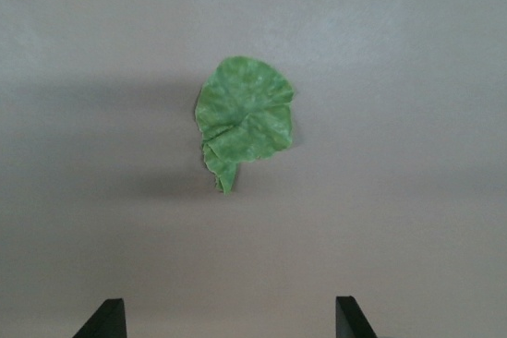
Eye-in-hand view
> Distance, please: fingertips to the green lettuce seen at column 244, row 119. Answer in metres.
0.253
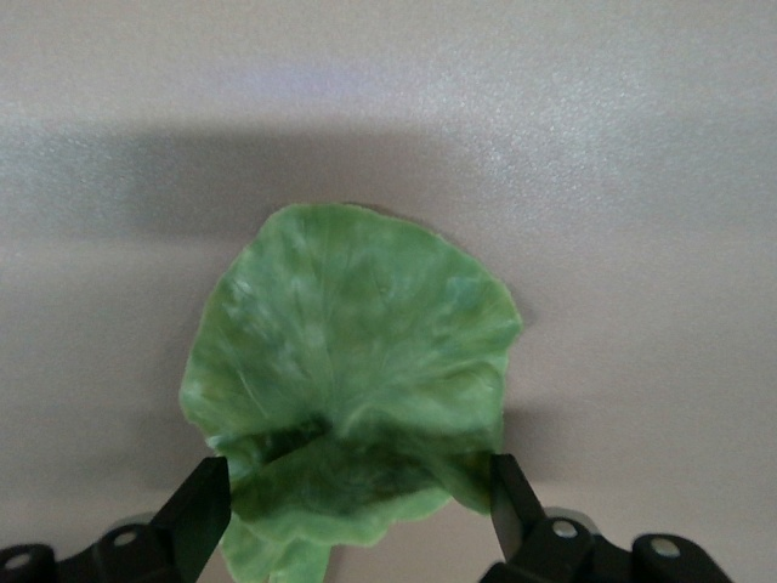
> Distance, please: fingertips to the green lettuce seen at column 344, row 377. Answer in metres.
0.039
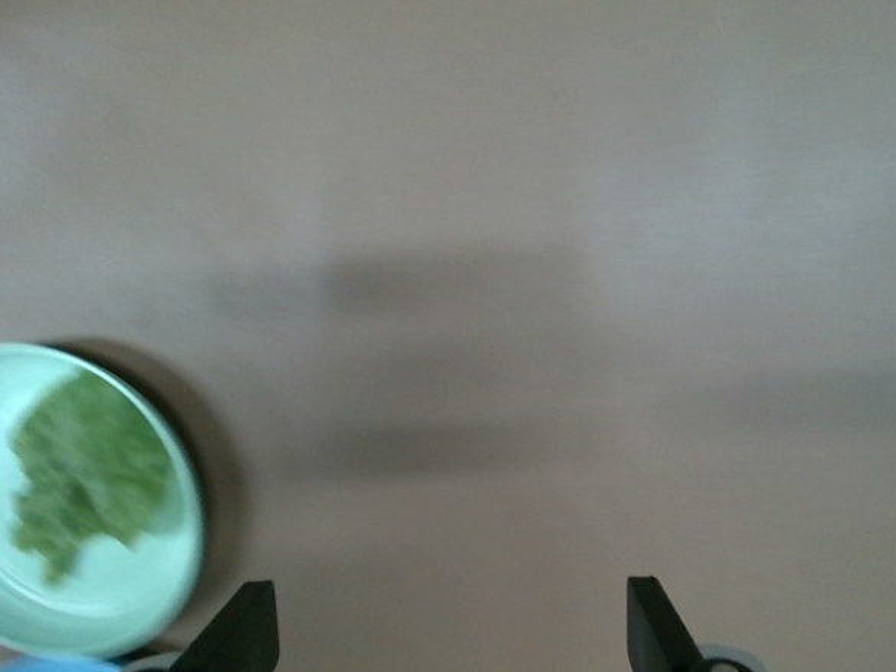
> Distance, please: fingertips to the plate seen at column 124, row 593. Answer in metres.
0.318
